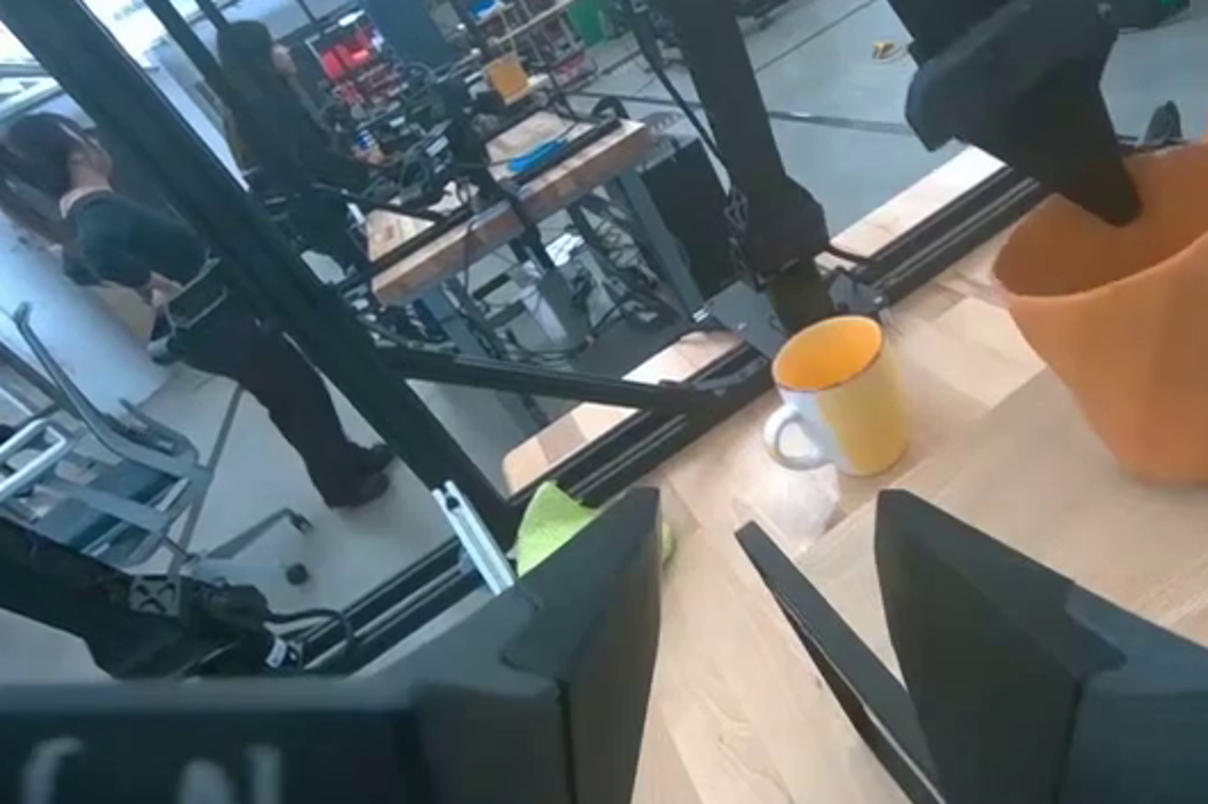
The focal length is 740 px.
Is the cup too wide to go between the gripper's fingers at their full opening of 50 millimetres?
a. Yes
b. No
a. Yes

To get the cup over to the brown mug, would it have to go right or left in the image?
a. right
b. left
a. right

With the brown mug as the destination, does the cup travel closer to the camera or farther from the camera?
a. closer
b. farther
a. closer

